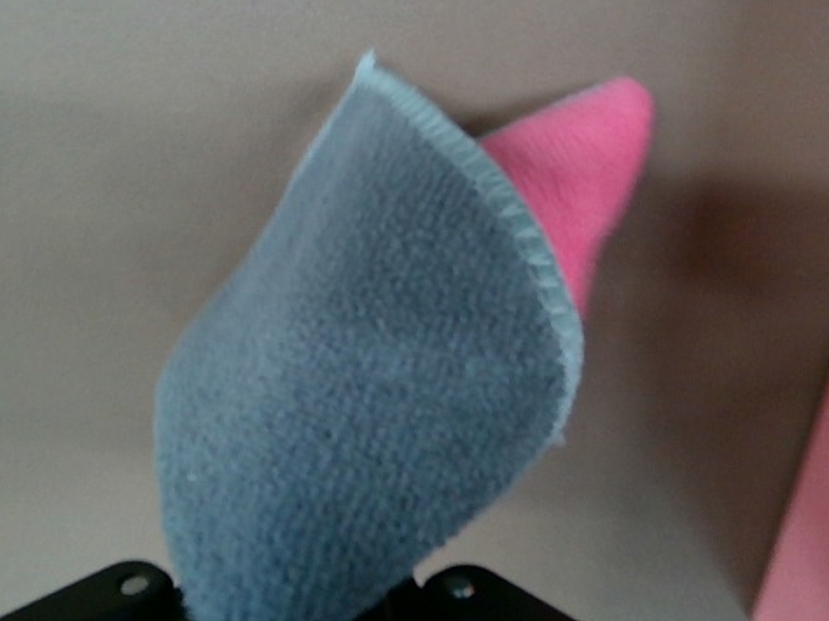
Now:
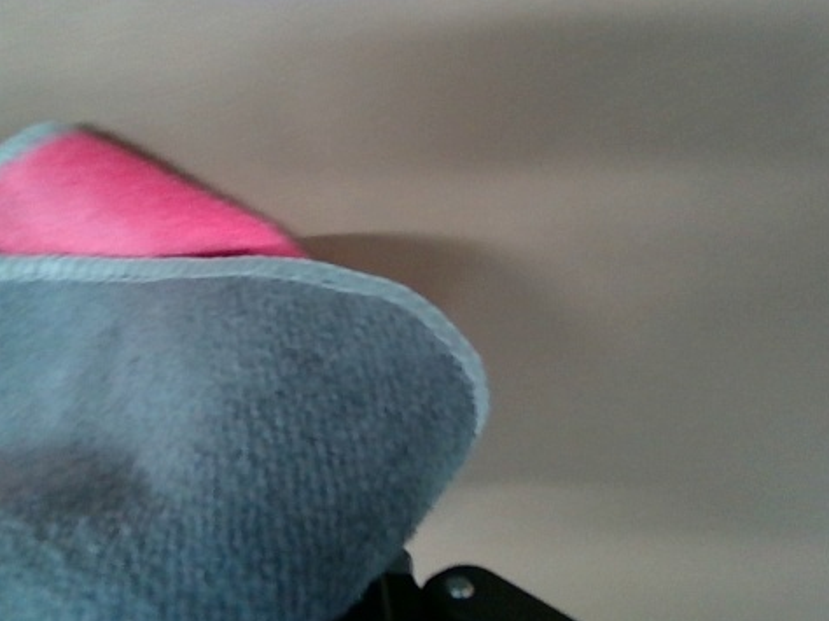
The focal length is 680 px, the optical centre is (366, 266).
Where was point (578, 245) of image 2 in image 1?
[135, 286]
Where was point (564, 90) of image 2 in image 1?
[119, 169]
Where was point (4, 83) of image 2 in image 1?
out of view
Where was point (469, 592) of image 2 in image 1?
on the gripper
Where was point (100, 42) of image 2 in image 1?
out of view
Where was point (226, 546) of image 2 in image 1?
moved
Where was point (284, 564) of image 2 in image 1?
on the gripper
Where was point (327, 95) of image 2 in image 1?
out of view
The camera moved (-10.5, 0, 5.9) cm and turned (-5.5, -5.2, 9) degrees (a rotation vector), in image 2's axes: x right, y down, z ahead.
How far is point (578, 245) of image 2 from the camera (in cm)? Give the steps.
Match in image 1: (135, 286)
Lens distortion: small
Without the rotation = (135, 286) rotated by (5.5, 5.2, -9) degrees = (203, 251)
Disparity in x = 203 - 578 = -375 px
Pixels from centre = 203 - 366 = -163 px
Depth = (focal length × move right - pixels from centre × move ahead) / disparity = (680 × (-10.5) - (-163) × 5.9) / (-375) = (-7140 - (-961.7)) / (-375) = -6178.3 / (-375) = 16.5 cm
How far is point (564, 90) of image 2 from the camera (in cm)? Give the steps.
Match in image 1: (119, 169)
Lens distortion: small
Without the rotation = (119, 169) rotated by (5.5, 5.2, -9) degrees = (167, 140)
Disparity in x = 167 - 564 = -397 px
Pixels from centre = 167 - 366 = -199 px
Depth = (focal length × move right - pixels from centre × move ahead) / disparity = (680 × (-10.5) - (-199) × 5.9) / (-397) = (-7140 - (-1174.1)) / (-397) = -5965.9 / (-397) = 15.0 cm
